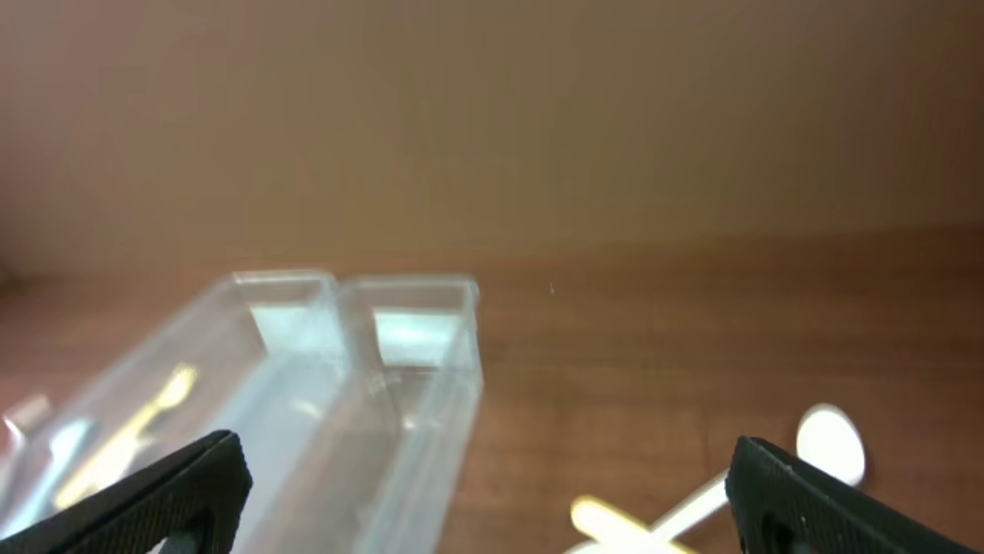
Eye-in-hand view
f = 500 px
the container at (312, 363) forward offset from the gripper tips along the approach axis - 13.6 inches
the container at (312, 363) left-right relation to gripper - Left
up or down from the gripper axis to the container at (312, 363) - Down
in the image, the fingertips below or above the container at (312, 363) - Below
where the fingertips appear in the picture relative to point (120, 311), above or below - Below
